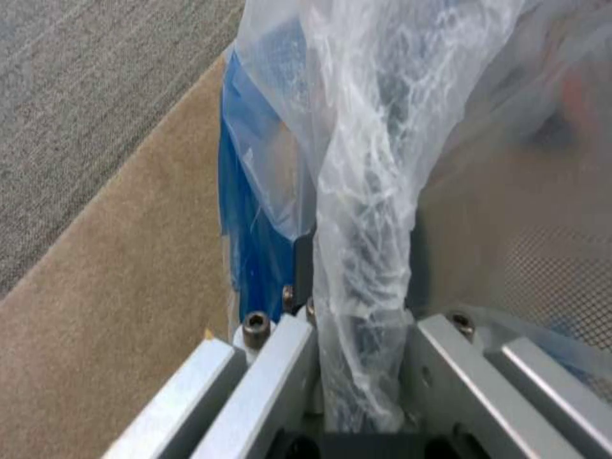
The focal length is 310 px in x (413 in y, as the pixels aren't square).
Q: What's the z-distance of pixel (17, 279) from the camera (centimeters)? Tell me briefly.
A: The camera is 38.1 cm from pixel (17, 279).
Q: What is the distance between the camera and pixel (135, 297) (centimeters)? Tell me briefly.
A: Pixel (135, 297) sits about 38.1 cm away.
Q: the depth at pixel (20, 352) (centimeters)? Tell me briefly.
A: It's 35.2 cm away.
Q: Which of these two is further from the camera: pixel (192, 155), pixel (102, 315)? Tell me briefly.
A: Pixel (192, 155) is further away.
Q: From this vantage point, how far off is pixel (104, 106) (centimeters)? Tell me briefly.
A: Maybe 47.7 cm.
Q: Between pixel (192, 155) and pixel (102, 315), how far is it (centimeters)? Tell me briefly.
A: Approximately 19.7 cm.
Q: Distance of pixel (78, 76) from camera < 26 cm? (yes/no)
A: no
